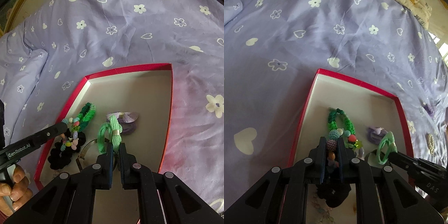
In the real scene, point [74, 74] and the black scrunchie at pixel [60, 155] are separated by 10.5 in, point to point.
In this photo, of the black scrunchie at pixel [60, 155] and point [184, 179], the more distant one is the black scrunchie at pixel [60, 155].
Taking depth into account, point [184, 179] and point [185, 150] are 1.4 in apart.
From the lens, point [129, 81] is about 8.0 in away.
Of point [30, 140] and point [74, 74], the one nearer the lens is point [30, 140].
